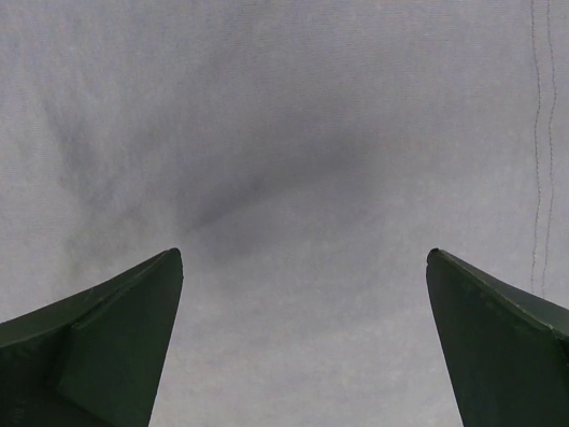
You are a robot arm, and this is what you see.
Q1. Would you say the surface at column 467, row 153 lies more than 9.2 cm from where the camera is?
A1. Yes.

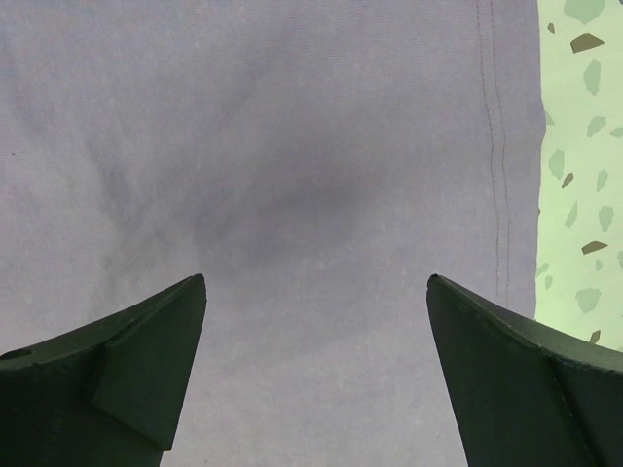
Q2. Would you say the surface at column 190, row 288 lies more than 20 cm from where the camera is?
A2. No.

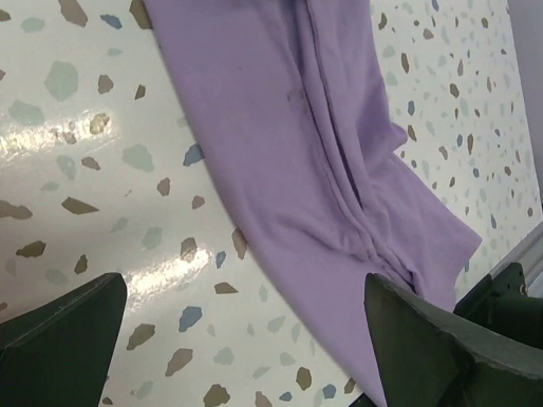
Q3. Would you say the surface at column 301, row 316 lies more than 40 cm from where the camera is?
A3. No.

